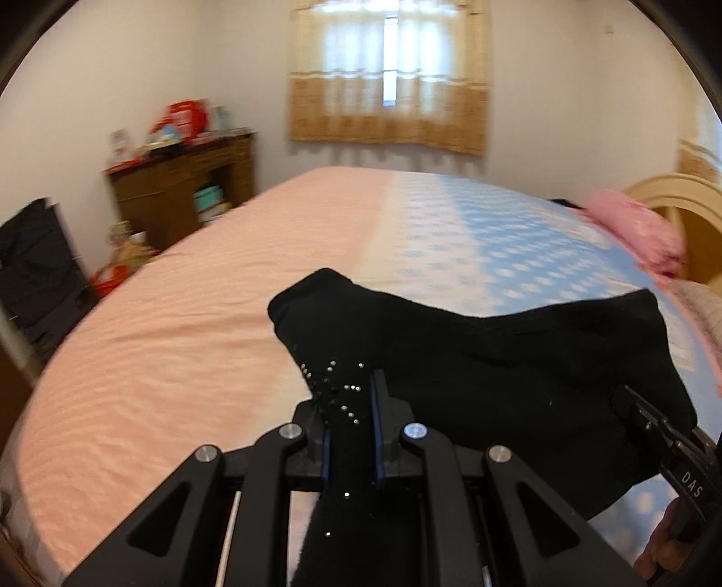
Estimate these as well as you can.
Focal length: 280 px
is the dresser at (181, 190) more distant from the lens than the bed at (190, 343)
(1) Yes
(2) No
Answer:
(1)
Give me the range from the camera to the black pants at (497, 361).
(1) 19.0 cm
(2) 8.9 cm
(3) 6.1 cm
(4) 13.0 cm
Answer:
(1)
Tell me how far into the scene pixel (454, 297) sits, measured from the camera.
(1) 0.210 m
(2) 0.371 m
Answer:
(2)
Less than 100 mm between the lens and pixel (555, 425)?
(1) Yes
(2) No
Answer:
(2)
